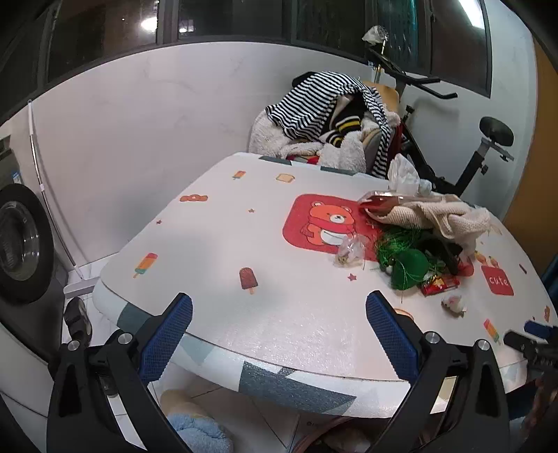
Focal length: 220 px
Input: whether the beige knitted cloth seen at x=432, y=215 is farther from the viewer than the surface at x=227, y=205
Output: No.
Input: If I'm looking through this camera, how far away is the table seen at x=244, y=243? Tell me briefly.
Output: It's 32.7 cm away.
Input: From the camera, how far is the surface at x=333, y=162? Tell me briefly.
Output: 72.9 cm.
Input: What's the z-distance of the surface at x=346, y=328 from the camera? Tell me briefly.
Output: Roughly 21.8 cm from the viewpoint.
Input: The surface at x=224, y=284 nearer to the lens than the surface at x=109, y=125?
Output: Yes.
Input: Distance of the surface at x=249, y=356 from the lens? Tell me briefly.
Output: The surface at x=249, y=356 sits about 19.3 cm away.
